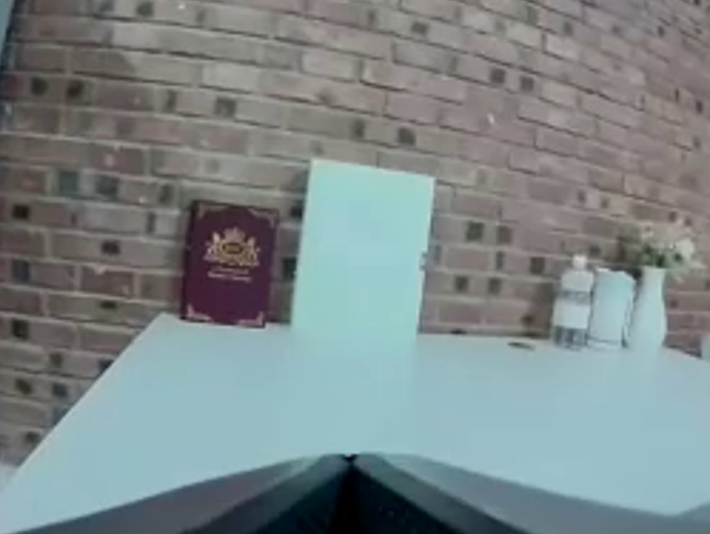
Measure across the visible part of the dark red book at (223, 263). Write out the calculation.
Physical span ≈ 15.5 cm
Edge pixels: (185, 260), (273, 269)
Apparent span = √((273 - 185)² + (269 - 260)²) = 88 px
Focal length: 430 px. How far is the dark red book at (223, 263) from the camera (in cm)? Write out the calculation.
Distance = focal length × physical span / apparent span = 430 × 15.5 / 88 = 75.7 cm
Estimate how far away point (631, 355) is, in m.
0.815
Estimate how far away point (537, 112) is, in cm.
89.3
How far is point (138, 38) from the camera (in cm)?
72.0
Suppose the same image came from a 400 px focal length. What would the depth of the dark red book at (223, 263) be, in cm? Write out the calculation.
Distance = focal length × physical span / apparent span = 400 × 15.5 / 88 = 70.5 cm
